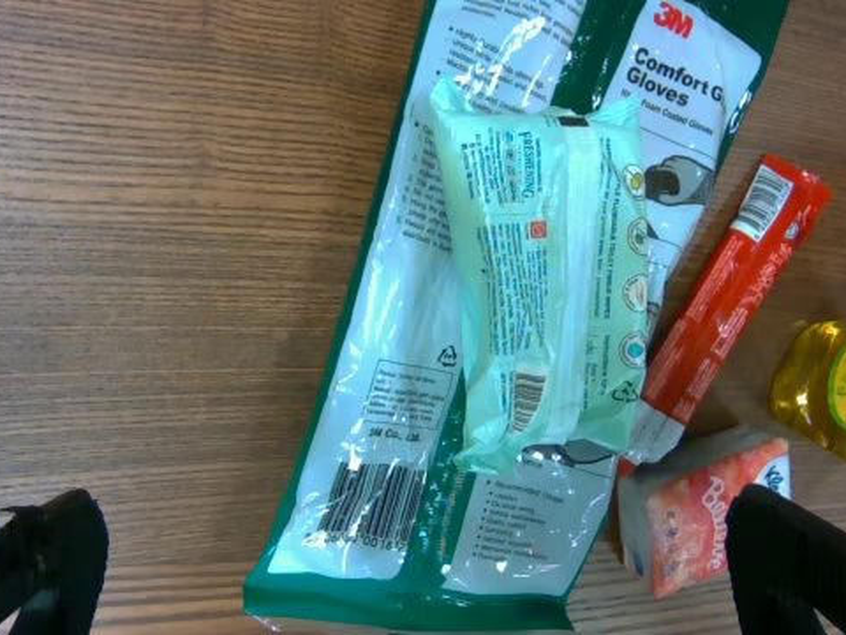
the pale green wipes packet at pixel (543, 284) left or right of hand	right
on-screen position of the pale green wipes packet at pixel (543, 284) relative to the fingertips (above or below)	above
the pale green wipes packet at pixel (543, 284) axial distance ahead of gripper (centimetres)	9.9
